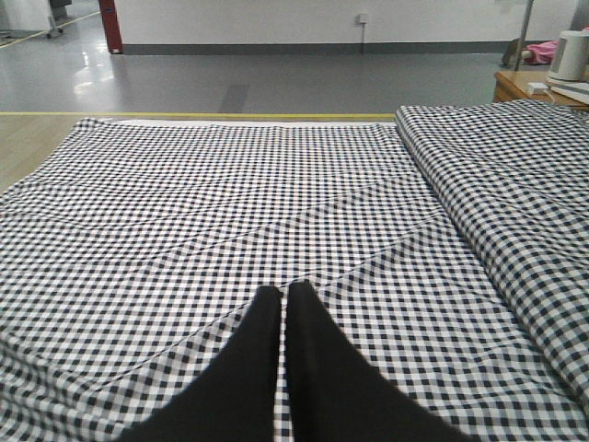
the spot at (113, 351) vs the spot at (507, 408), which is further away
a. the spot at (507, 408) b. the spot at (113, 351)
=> b. the spot at (113, 351)
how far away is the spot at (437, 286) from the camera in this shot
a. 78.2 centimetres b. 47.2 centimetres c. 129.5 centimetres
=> a. 78.2 centimetres
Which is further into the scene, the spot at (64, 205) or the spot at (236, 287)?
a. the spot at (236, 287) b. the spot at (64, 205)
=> b. the spot at (64, 205)
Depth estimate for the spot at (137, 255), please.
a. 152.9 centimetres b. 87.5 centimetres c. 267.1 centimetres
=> b. 87.5 centimetres
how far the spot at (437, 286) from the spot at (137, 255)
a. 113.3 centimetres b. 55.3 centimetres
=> b. 55.3 centimetres
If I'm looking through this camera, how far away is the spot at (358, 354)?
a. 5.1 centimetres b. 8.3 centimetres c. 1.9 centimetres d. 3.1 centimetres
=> b. 8.3 centimetres
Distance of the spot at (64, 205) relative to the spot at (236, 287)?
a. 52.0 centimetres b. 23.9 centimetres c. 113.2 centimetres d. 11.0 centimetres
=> a. 52.0 centimetres
